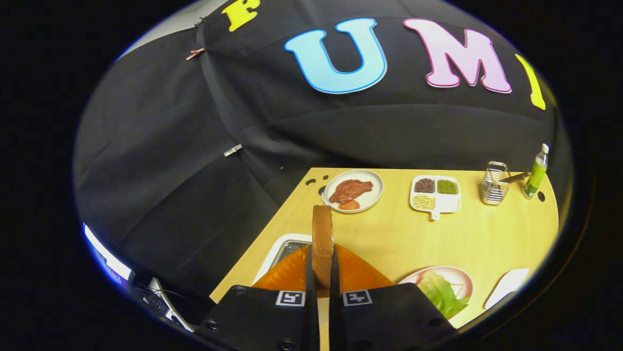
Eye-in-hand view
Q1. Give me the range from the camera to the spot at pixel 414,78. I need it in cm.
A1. Looking through the camera, the spot at pixel 414,78 is about 37.5 centimeters away.

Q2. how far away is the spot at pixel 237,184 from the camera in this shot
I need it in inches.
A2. The spot at pixel 237,184 appears at a camera distance of 33.6 inches.

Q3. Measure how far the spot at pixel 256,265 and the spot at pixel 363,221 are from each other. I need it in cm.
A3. As the crow flies, the spot at pixel 256,265 to the spot at pixel 363,221 is 34.9 centimeters.

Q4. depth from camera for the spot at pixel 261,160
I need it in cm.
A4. Looking through the camera, the spot at pixel 261,160 is about 91.3 centimeters away.

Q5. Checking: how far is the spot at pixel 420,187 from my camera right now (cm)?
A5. In camera coordinates, the spot at pixel 420,187 has a depth of 46.5 centimeters.

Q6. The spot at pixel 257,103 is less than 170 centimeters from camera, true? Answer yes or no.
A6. Yes.

